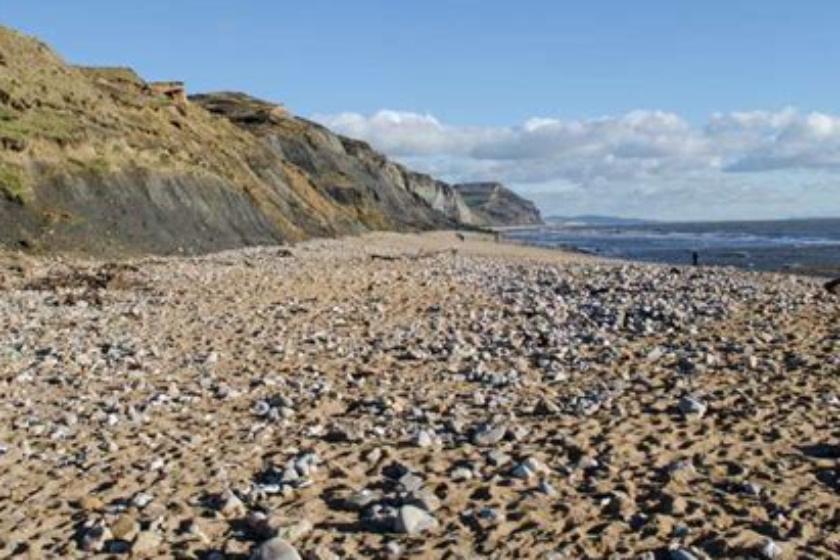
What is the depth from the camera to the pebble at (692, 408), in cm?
1032.4
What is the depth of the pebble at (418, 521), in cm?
695.9
